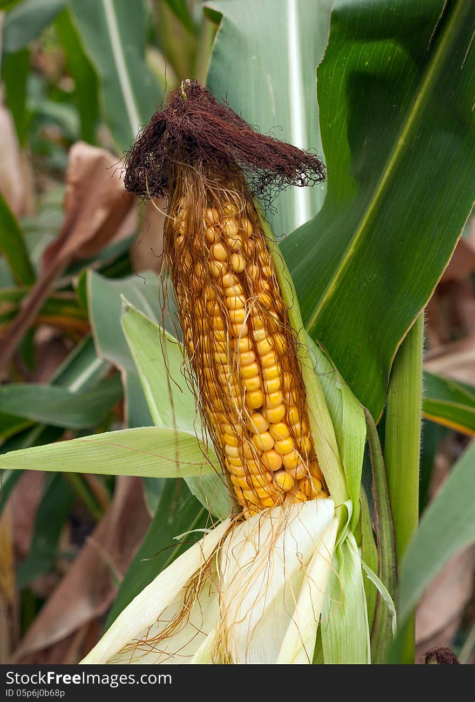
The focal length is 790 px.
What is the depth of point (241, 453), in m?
0.30
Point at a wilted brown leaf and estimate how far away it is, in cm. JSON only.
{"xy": [90, 574], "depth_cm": 56.5}
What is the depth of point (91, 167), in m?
0.56
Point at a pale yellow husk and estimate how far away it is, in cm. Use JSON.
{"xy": [234, 595], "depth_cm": 29.9}
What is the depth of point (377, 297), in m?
0.33
